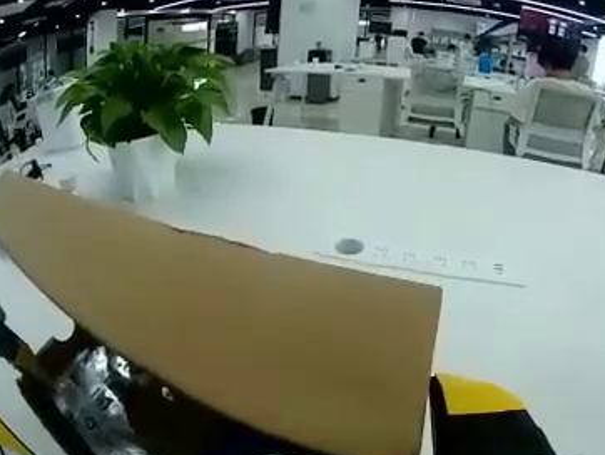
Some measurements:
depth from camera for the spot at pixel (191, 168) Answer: Its depth is about 81.1 centimeters.
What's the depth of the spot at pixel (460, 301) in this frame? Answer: About 37.5 centimeters from the camera.
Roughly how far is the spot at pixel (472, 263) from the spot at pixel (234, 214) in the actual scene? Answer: Approximately 38.6 centimeters.
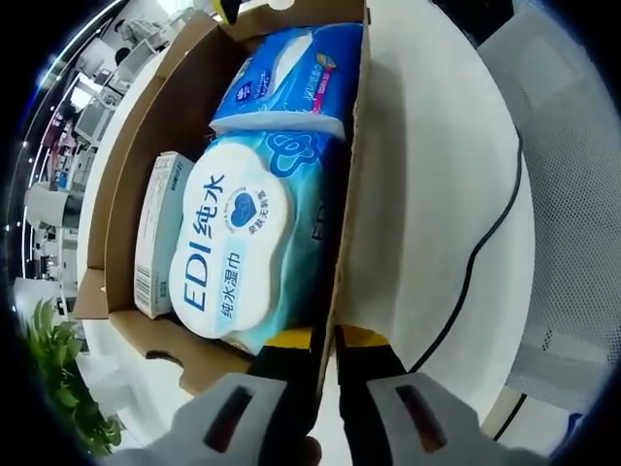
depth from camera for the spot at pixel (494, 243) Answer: Its depth is about 11.8 centimeters.
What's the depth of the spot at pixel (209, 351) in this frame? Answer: About 8.6 centimeters from the camera.
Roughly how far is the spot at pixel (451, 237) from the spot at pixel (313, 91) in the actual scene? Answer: Approximately 13.2 centimeters.
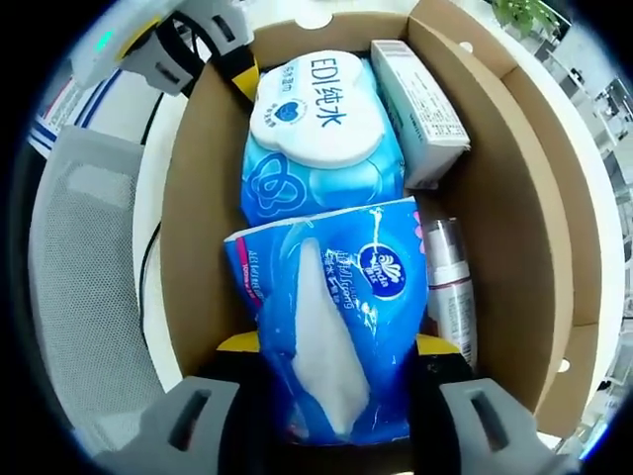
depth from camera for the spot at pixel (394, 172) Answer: Its depth is about 9.7 centimeters.
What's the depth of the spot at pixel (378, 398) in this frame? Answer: About 7.0 centimeters from the camera.
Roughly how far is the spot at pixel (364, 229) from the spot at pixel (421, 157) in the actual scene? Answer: Approximately 6.1 centimeters.
